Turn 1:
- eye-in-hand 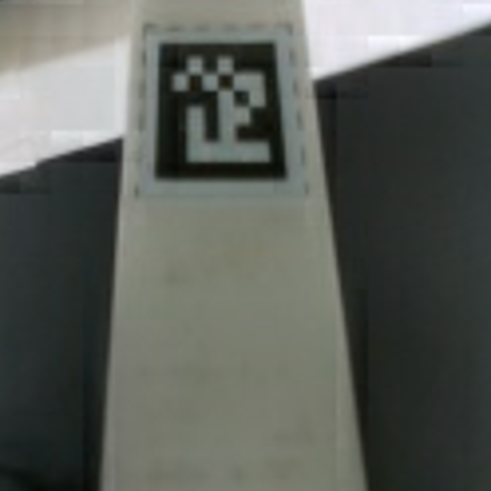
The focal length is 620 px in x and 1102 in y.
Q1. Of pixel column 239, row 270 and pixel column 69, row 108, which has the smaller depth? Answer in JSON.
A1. {"answer": "pixel column 239, row 270"}

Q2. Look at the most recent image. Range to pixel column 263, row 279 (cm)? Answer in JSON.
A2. {"answer_cm": 8.5}

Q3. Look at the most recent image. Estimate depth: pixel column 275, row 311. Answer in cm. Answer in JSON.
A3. {"answer_cm": 8.3}

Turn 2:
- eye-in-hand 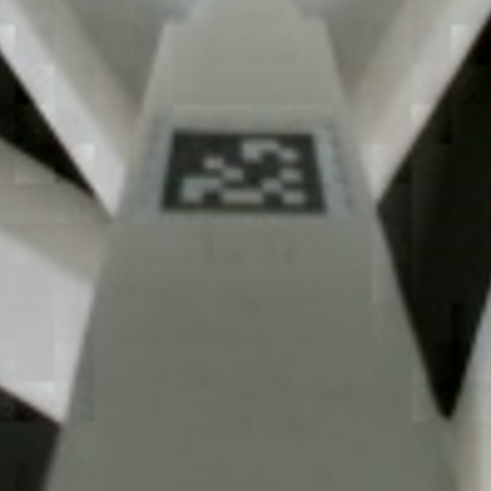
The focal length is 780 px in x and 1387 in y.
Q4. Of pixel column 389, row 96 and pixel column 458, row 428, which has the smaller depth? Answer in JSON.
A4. {"answer": "pixel column 389, row 96"}

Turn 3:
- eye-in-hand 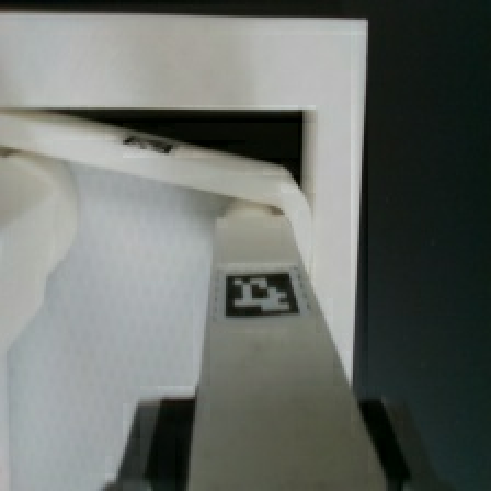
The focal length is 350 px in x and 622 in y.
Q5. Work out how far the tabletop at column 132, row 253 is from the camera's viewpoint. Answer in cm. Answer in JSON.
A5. {"answer_cm": 18.0}

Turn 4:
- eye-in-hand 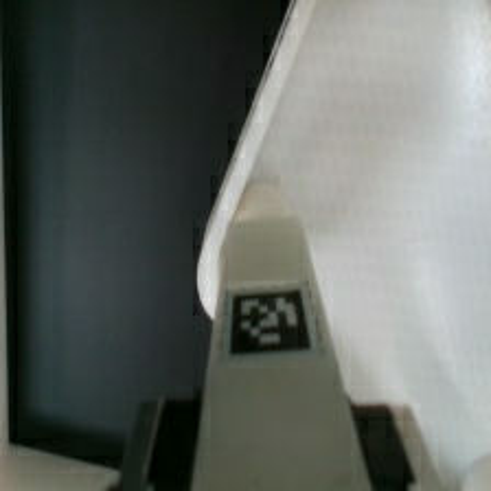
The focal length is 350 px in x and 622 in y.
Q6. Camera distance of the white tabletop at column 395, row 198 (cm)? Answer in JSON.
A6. {"answer_cm": 17.7}

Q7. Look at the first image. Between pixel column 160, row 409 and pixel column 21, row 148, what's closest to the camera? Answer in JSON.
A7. {"answer": "pixel column 160, row 409"}

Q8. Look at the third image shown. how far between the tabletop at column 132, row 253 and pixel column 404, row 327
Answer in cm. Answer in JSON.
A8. {"answer_cm": 15.1}

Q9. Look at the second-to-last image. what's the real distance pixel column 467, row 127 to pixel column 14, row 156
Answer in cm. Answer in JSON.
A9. {"answer_cm": 21.7}

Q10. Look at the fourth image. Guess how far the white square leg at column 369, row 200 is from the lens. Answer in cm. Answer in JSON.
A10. {"answer_cm": 17.7}

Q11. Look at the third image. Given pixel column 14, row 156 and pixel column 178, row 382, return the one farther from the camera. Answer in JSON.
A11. {"answer": "pixel column 178, row 382"}

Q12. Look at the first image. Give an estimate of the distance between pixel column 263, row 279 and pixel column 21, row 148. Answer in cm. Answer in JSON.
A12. {"answer_cm": 14.2}

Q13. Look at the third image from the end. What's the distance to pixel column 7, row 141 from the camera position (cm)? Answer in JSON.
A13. {"answer_cm": 19.1}

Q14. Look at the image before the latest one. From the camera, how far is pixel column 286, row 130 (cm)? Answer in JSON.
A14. {"answer_cm": 17.8}

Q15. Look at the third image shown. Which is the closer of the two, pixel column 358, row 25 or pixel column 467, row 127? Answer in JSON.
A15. {"answer": "pixel column 358, row 25"}

